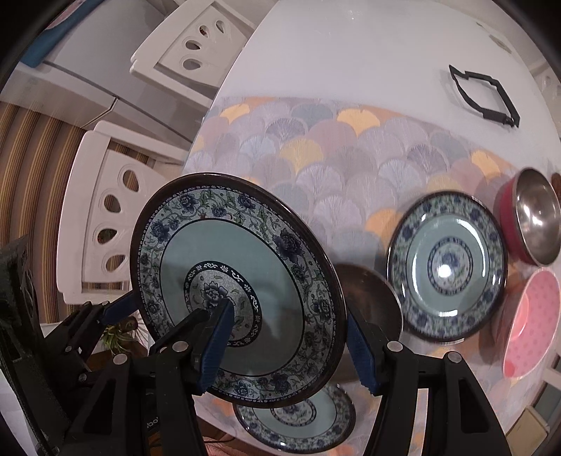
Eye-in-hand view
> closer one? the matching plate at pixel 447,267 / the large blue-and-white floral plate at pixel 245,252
large blue-and-white floral plate
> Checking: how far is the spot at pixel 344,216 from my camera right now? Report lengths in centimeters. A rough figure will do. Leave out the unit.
24
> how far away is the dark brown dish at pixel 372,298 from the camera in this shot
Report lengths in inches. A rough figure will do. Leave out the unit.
7
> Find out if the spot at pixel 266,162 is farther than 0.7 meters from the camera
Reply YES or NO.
NO.
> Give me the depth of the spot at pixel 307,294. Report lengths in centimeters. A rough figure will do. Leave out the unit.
10
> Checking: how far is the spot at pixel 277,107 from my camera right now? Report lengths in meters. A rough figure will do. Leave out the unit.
0.28
